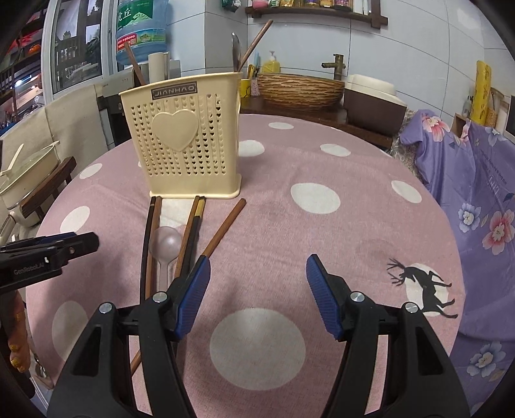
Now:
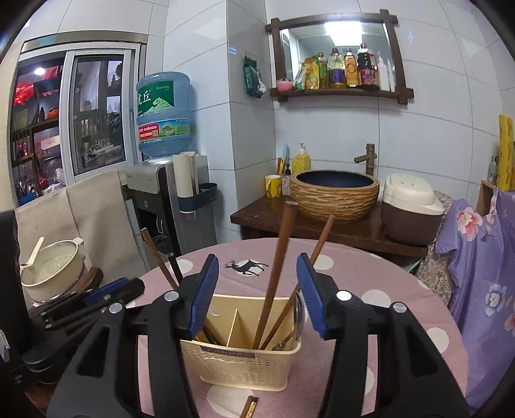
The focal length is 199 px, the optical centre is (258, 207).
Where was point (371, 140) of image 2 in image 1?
[341, 53]
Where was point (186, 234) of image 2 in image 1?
hidden
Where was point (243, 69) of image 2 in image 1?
out of view
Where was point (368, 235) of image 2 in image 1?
[331, 120]
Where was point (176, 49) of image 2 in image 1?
out of view
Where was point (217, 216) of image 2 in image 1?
hidden
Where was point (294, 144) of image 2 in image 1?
[265, 53]
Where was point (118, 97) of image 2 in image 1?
[97, 25]
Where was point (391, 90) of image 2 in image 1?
[364, 13]
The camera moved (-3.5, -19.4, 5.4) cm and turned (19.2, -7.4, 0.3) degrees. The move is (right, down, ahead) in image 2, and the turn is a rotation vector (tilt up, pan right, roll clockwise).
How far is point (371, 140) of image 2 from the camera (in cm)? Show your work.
Match in image 1: (341, 53)
Lens distortion: too large to triangulate
Depth by eye ≈ 84.7 cm
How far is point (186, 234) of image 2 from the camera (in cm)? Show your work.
Match in image 1: hidden, so can't triangulate
Depth by eye ≈ 85.7 cm
